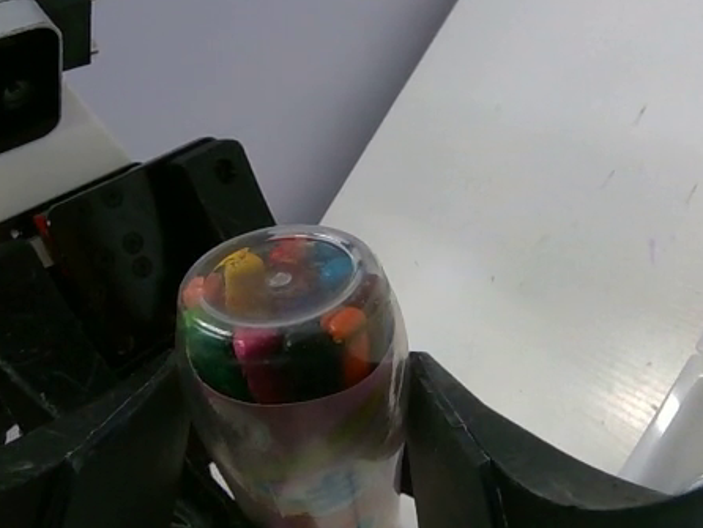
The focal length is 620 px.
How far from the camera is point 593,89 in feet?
1.744

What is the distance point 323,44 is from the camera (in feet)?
2.365

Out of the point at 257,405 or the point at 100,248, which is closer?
the point at 257,405

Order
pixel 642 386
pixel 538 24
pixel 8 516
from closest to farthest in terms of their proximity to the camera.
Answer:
pixel 8 516
pixel 642 386
pixel 538 24

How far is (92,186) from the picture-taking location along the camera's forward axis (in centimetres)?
18.0

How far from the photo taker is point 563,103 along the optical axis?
1.794 ft

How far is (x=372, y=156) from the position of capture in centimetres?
70.9

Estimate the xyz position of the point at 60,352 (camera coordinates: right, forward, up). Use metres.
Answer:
(-0.073, 0.150, -0.022)

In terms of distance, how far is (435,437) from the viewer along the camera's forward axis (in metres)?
0.105

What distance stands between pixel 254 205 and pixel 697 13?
45.8cm

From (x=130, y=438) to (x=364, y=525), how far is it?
65 millimetres

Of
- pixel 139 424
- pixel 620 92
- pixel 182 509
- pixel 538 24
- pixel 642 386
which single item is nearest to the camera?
pixel 139 424

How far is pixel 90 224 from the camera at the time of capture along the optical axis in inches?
6.77

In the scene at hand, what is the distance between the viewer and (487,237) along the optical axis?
0.542 meters

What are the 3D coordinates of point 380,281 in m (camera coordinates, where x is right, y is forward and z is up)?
(0.006, 0.126, -0.004)

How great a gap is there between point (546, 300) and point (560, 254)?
0.039m

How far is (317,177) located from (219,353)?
66.3cm

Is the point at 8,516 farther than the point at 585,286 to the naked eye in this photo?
No

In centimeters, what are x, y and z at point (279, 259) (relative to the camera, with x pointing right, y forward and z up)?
(-1.5, 12.9, 0.1)

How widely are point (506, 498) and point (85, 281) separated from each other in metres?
0.140

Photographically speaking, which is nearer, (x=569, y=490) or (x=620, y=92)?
(x=569, y=490)

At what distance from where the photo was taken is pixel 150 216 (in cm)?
18.4

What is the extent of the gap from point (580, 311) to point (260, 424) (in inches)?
15.05
